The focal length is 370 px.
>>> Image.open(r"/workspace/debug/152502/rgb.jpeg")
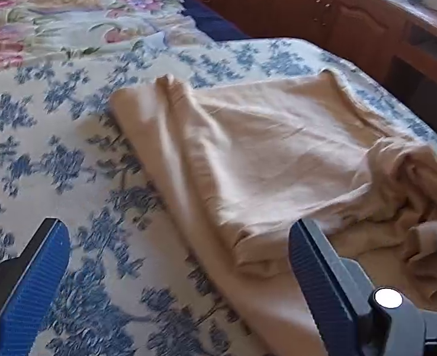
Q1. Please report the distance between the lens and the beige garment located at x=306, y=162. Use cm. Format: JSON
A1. {"answer_cm": 28.4}

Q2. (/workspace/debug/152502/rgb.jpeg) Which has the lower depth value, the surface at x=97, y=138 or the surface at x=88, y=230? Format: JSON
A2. {"answer": "surface at x=88, y=230"}

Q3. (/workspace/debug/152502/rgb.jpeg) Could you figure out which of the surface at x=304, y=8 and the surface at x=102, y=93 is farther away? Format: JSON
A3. {"answer": "surface at x=304, y=8"}

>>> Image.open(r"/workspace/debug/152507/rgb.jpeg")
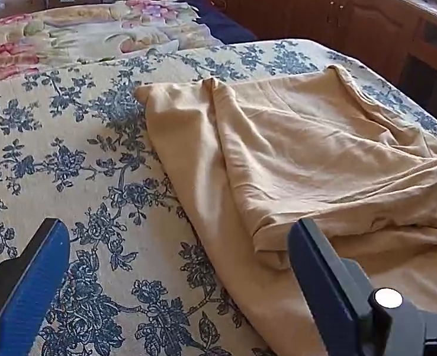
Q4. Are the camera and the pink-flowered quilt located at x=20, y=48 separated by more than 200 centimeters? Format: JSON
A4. {"answer": false}

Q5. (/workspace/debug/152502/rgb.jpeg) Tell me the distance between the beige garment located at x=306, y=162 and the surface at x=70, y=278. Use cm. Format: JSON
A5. {"answer_cm": 19.1}

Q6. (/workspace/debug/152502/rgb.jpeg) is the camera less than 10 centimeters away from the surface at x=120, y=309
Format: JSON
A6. {"answer": false}

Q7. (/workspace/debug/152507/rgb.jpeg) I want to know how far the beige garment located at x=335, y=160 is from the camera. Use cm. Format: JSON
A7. {"answer_cm": 26.9}

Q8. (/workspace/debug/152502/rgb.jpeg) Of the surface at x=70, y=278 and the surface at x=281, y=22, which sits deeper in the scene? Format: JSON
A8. {"answer": "surface at x=281, y=22"}

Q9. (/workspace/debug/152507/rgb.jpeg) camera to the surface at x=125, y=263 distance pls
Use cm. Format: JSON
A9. {"answer_cm": 20.0}

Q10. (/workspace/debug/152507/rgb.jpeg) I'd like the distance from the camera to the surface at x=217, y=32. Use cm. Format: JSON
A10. {"answer_cm": 117.3}

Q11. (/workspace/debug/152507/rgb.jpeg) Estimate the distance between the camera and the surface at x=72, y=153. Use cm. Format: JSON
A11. {"answer_cm": 25.7}

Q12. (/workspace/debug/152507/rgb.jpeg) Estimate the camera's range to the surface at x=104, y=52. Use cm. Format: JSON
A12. {"answer_cm": 96.8}

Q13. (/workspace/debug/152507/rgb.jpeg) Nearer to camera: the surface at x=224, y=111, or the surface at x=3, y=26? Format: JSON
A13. {"answer": "surface at x=224, y=111"}

